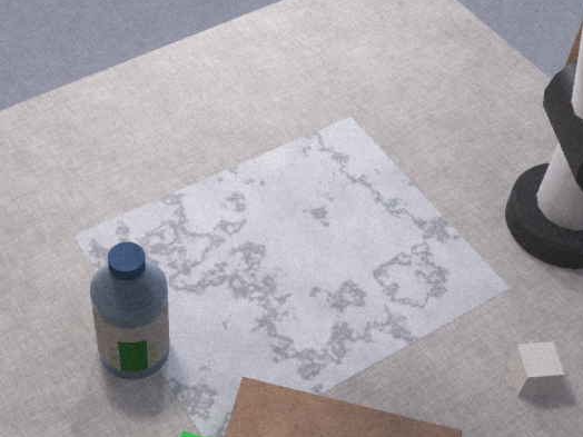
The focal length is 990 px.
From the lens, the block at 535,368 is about eighty-nine centimetres away.
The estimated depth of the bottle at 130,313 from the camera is eighty-one centimetres.
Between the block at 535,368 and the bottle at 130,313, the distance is thirty-seven centimetres.
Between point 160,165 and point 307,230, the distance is eighteen centimetres.
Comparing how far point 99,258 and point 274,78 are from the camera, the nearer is point 99,258.
